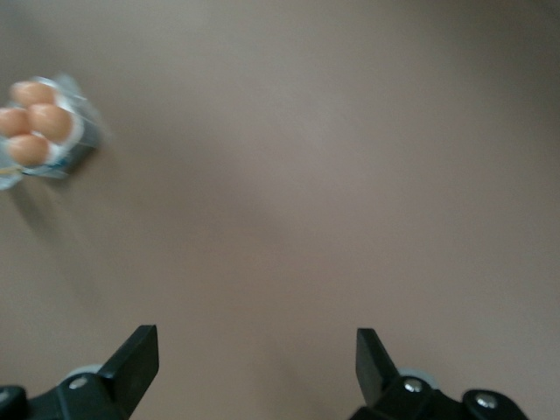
finger alignment to the small tan-orange oval egg at [28, 149] (inches; positive means right and up) = (-11.2, +4.1)
the small tan-orange oval egg at [28, 149] z distance from camera (inches) = 15.4
